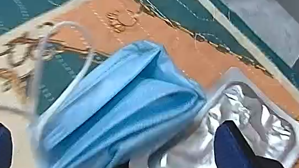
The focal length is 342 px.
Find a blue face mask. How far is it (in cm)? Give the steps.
Pixel: (120, 107)
Edge pixels: (79, 79), (137, 157)
Size in pixels = √((137 - 79)² + (157 - 79)²) = 97 px
Actual size ≈ 4.7 cm
Distance from the camera = focal length × actual size / size in pixels = 342 × 4.7 / 97 = 16.6 cm
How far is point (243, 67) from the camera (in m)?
0.21
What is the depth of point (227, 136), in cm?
10.3
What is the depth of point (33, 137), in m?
0.17
